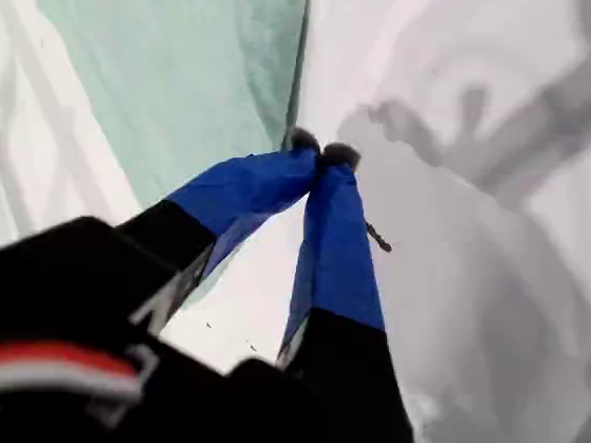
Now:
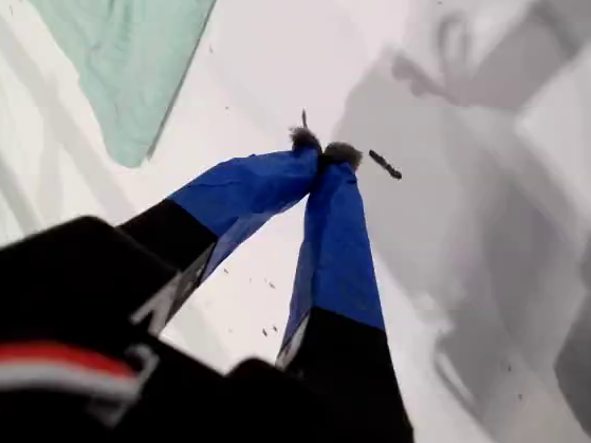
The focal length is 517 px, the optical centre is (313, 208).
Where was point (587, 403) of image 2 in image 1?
out of view
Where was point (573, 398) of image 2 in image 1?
out of view
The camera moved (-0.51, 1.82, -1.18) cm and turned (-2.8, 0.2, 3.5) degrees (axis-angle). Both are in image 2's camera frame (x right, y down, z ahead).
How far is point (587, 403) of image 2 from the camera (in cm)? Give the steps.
In image 1: out of view, so can't triangulate
Estimated depth ≈ 18.8 cm
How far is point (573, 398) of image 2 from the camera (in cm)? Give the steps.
In image 1: out of view, so can't triangulate
Estimated depth ≈ 19.2 cm
